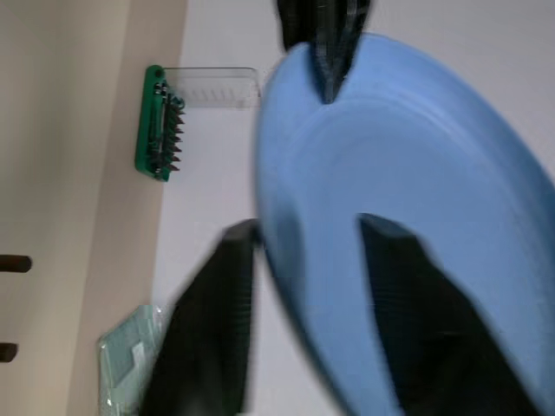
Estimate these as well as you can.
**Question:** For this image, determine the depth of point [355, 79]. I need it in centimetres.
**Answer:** About 15.8cm

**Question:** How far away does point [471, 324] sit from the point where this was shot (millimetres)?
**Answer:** About 63mm

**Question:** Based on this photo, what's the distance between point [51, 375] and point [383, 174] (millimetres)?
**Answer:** About 342mm

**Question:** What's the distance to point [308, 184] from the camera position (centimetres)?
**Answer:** About 12.8cm

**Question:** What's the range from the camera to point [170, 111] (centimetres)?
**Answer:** About 53.8cm

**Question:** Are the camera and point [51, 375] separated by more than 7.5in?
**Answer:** Yes

